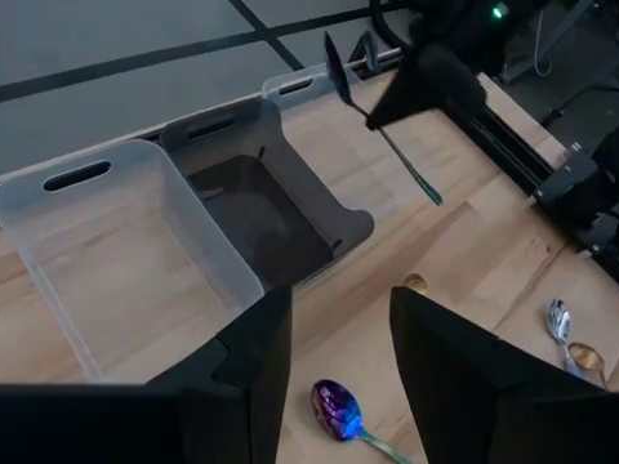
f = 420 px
> How far in front of the tool tip does the iridescent purple spoon near (335, 406) sit along the approach axis, ignoring sideways offset (cm)? Use a full sentence.
For the fingertips to be even with the iridescent purple spoon near (335, 406), the arm must advance 20 cm.
> I'm the arm. In my wrist camera, how far is the iridescent purple spoon near (335, 406) above or below where I'm pointing (cm)? Use a full sentence.
The TCP, moving up or down in the tool frame to center on the iridescent purple spoon near (335, 406), needs to go 21 cm down.
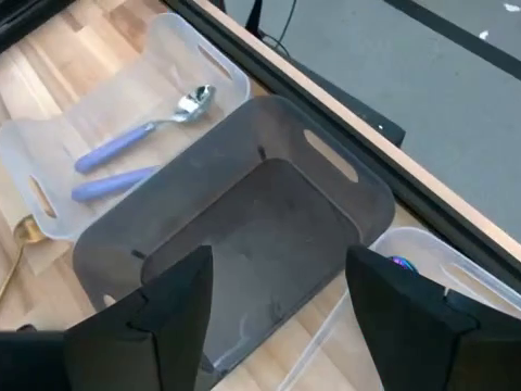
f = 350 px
> How far in front of the tool tip does the gold spoon near (28, 235) sit along the approach axis, ignoring sideways offset (cm)? Use a full sentence.
For the fingertips to be even with the gold spoon near (28, 235), the arm must advance 22 cm.
